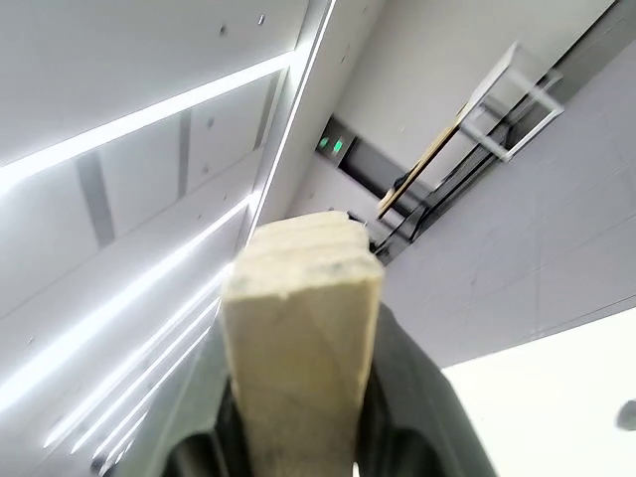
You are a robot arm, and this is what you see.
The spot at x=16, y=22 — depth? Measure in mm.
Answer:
Roughly 1241 millimetres from the viewpoint.
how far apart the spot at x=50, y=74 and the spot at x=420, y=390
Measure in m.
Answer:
That's roughly 2.19 metres.
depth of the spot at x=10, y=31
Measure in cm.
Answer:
Its depth is about 124 centimetres.
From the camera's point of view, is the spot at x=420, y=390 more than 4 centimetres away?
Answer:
yes
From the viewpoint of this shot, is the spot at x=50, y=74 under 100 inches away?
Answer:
yes
